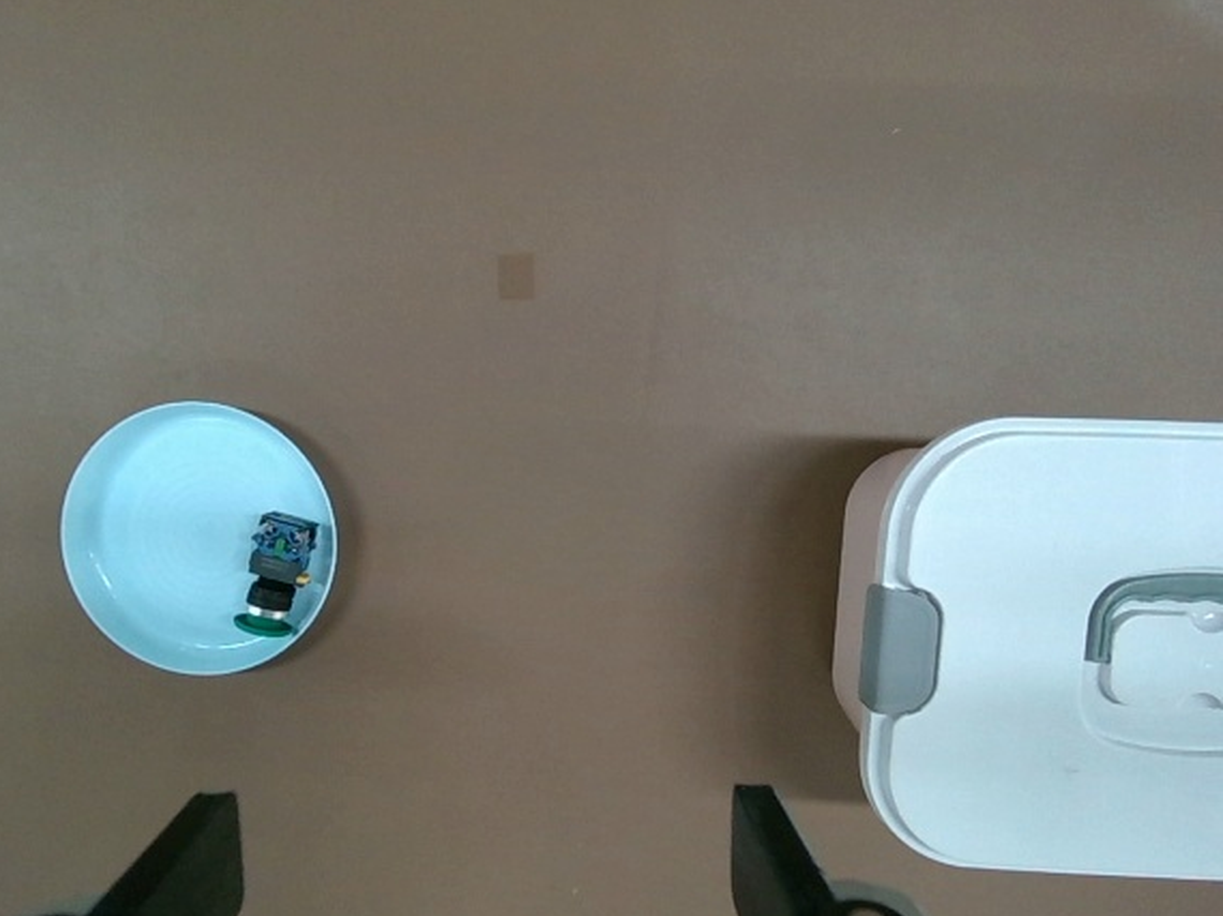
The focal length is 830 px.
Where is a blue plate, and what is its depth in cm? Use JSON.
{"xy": [166, 500], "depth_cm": 56.2}
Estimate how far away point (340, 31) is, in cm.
52.8
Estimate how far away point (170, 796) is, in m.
0.589
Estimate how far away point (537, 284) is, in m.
0.545
